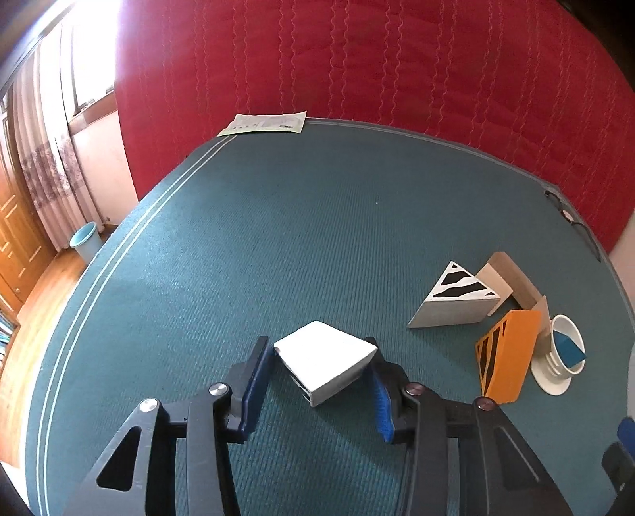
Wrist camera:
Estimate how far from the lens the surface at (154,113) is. Approximately 0.420m
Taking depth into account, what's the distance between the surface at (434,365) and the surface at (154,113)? Approximately 0.752m
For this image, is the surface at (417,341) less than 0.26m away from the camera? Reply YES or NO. YES
